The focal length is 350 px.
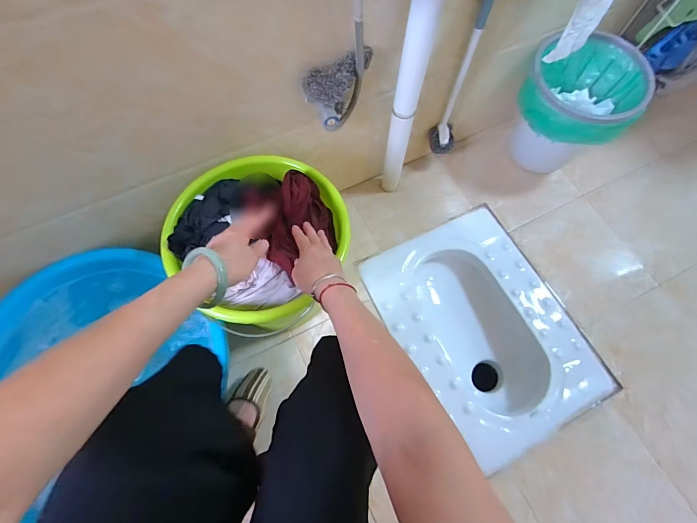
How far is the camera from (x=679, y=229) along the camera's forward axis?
96.0cm

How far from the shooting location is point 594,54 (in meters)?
0.84

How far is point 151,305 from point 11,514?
152 millimetres

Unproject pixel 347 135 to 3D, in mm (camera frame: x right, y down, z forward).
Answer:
(-2, -285, 794)

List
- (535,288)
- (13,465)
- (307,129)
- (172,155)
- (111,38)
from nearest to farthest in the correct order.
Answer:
(13,465) < (111,38) < (172,155) < (307,129) < (535,288)

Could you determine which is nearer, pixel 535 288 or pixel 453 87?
pixel 453 87

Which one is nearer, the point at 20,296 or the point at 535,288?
the point at 20,296

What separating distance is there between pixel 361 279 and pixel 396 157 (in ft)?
1.04

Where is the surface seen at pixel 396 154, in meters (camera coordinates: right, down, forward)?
(0.117, -0.260, 0.853)

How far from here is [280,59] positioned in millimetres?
571

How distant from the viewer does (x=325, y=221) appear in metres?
0.62

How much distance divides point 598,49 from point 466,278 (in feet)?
2.06

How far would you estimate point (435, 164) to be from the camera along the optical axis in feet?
3.29

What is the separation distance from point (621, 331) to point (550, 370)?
21.9 centimetres

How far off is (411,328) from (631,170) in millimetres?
829

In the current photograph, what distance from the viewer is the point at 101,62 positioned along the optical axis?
466 mm

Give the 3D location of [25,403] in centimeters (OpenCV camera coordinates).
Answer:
(-20.6, 9.1, 22.4)

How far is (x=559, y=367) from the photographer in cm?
83.2

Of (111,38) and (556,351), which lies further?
(556,351)

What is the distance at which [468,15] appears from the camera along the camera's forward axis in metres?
0.66

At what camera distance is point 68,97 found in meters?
0.49

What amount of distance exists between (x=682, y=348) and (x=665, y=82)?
2.612 ft

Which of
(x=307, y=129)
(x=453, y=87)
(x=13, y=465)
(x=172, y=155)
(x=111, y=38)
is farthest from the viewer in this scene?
(x=453, y=87)
